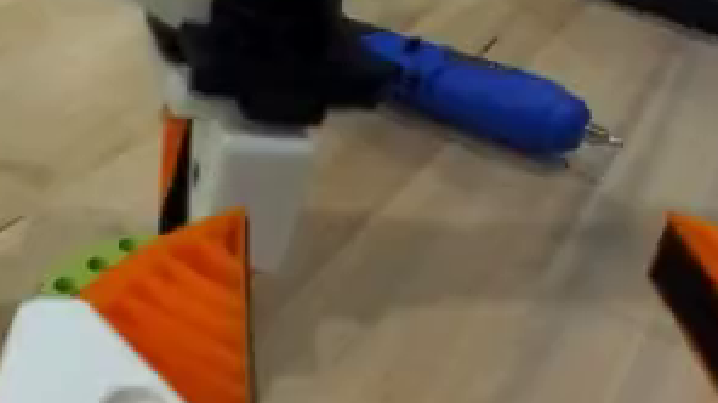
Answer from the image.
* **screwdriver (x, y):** (474,93)
